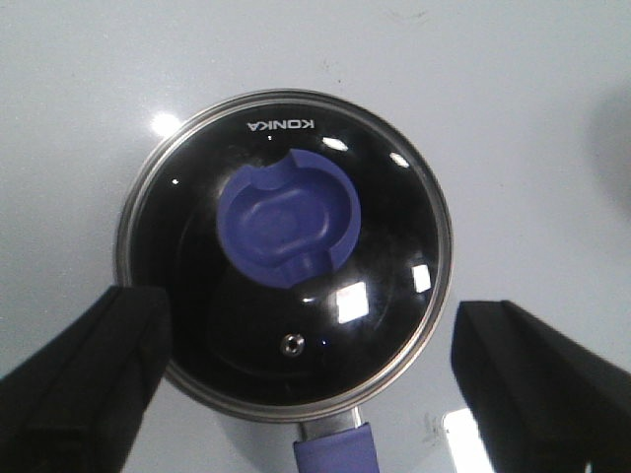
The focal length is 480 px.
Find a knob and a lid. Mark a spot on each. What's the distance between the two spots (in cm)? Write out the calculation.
Knob: pixel (287, 219), depth: about 19.9 cm
Lid: pixel (285, 251), depth: about 19.6 cm
Offset across the image: about 1.3 cm
Depth offset = 19.9 - 19.6 = 0.3 cm
Distance = sqrt(offset across the image^2 + depth offset^2) = sqrt(1.3^2 + 0.3^2) = 1.3 cm
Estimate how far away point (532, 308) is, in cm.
33.2
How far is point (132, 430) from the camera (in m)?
0.09
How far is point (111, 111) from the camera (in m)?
0.35
